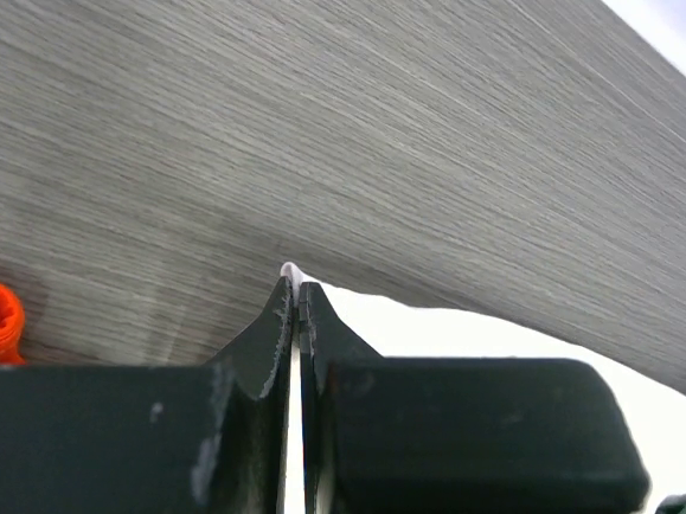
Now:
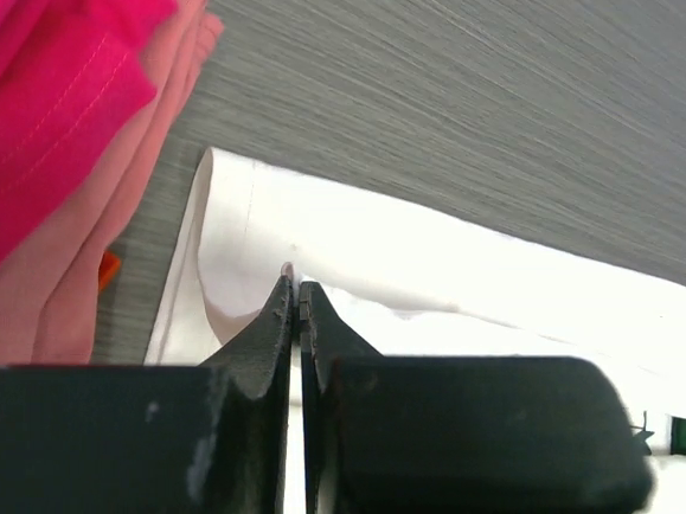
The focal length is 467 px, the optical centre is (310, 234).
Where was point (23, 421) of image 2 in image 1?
on the gripper
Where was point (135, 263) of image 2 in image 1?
out of view
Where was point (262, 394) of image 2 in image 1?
on the gripper
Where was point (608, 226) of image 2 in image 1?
hidden
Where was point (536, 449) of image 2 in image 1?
on the gripper
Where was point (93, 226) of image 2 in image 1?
out of view
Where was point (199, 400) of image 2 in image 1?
on the gripper
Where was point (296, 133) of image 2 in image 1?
hidden
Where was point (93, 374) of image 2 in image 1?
on the gripper
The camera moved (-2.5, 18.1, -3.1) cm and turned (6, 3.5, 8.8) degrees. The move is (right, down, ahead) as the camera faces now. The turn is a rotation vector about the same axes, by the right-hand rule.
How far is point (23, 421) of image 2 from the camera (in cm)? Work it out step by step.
In image 1: it moves with the camera, so can't triangulate
Depth by eye ≈ 3.1 cm
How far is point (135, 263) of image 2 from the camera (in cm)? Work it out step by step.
In image 1: out of view, so can't triangulate
Depth by eye ≈ 18.9 cm
